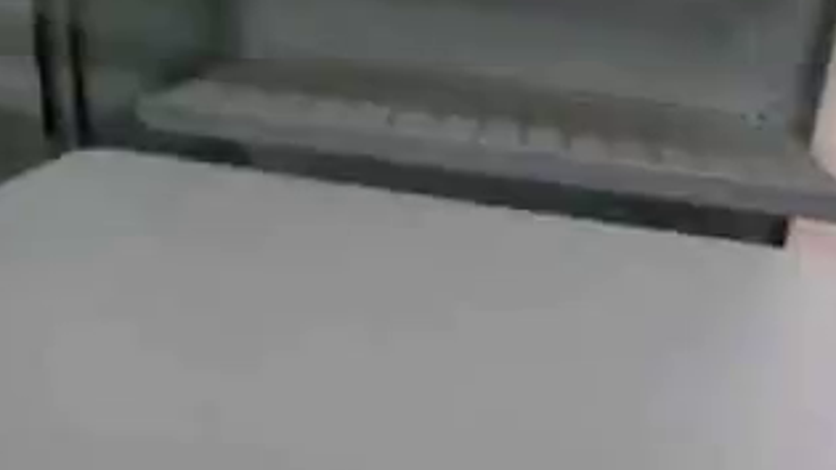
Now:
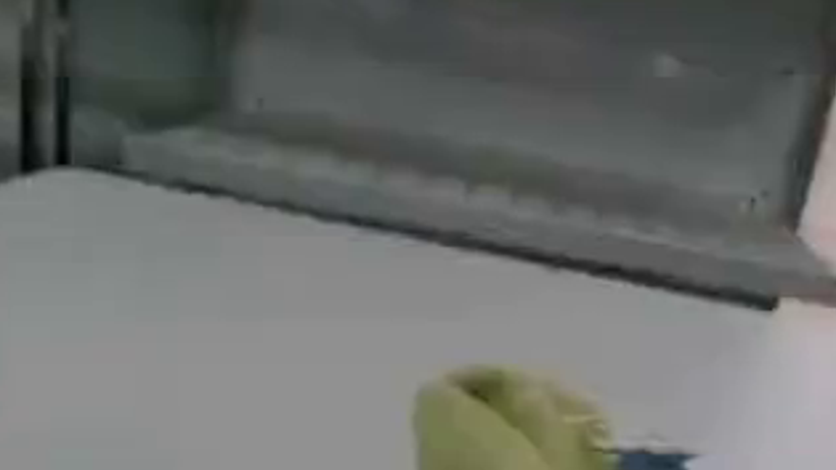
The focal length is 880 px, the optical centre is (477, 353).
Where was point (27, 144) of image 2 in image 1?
[48, 108]
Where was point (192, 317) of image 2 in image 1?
[221, 295]
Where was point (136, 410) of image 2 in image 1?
[180, 391]
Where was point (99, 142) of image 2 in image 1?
[115, 103]
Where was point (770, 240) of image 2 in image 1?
[781, 161]
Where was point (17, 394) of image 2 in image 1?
[76, 383]
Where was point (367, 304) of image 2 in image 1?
[380, 268]
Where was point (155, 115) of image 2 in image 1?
[168, 71]
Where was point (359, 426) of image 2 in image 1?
[375, 392]
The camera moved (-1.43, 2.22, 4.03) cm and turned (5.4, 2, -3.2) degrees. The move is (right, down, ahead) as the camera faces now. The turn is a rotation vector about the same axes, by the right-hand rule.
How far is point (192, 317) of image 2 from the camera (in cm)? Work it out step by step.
In image 1: (221, 295)
Lens distortion: small
Without the rotation = (221, 295) rotated by (-5.4, -2, 3.2) degrees = (189, 363)
Shift in y = 363 − 317 = 46 px
Pixels from centre = 363 − 353 = 10 px
Depth = (focal length × move down − pixels from centre × move ahead) / shift = (880 × 2.22 − 10 × 4.03) / 46 = (1953.6 − 40.3) / 46 = 1913.3 / 46 = 41.6 cm
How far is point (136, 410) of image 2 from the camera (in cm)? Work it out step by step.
In image 1: (180, 391)
Lens distortion: small
Without the rotation = (180, 391) rotated by (-5.4, -2, 3.2) degrees = (139, 458)
Shift in y = 458 − 410 = 48 px
Pixels from centre = 458 − 353 = 105 px
Depth = (focal length × move down − pixels from centre × move ahead) / shift = (880 × 2.22 − 105 × 4.03) / 48 = (1953.6 − 423.15) / 48 = 1530.45 / 48 = 31.9 cm
